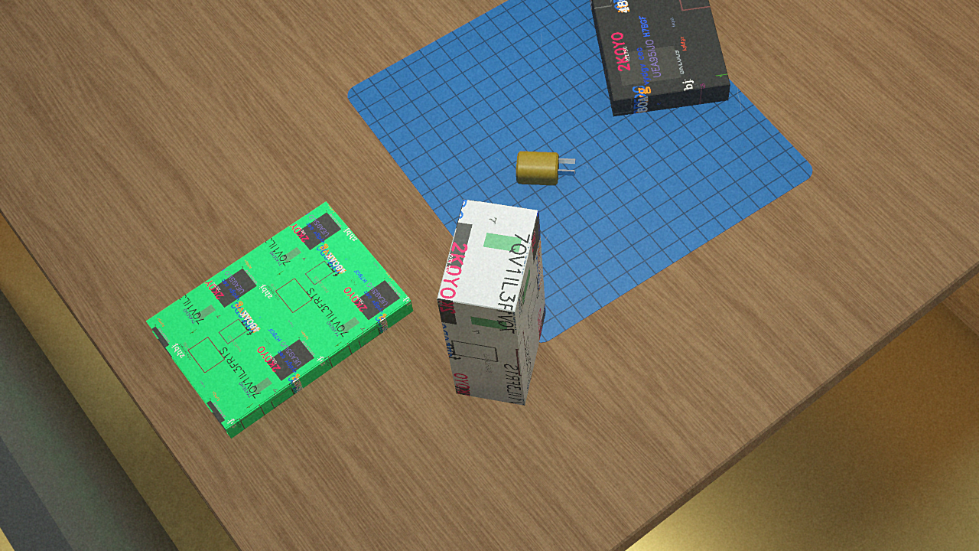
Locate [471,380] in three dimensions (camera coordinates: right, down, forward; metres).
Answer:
(-0.016, 0.091, 1.246)

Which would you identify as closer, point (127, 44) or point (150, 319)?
point (150, 319)

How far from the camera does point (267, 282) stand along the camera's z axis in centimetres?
132.3

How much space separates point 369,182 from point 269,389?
243 millimetres

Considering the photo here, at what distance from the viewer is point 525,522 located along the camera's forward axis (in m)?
1.217

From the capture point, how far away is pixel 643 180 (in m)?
1.375

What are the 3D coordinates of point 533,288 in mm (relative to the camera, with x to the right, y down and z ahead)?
(37, 11, 1200)

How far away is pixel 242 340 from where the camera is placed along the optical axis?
51.00 inches

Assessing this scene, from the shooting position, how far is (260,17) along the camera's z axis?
4.945 feet

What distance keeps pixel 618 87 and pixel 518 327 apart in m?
0.349

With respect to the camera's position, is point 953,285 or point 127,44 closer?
point 953,285

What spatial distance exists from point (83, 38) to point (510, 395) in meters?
0.623

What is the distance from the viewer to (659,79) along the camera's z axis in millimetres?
1398

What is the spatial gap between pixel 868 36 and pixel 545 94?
0.331 meters

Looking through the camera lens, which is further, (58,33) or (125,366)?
(58,33)

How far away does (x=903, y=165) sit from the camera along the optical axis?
1365 mm

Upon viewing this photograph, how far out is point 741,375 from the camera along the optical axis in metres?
1.270
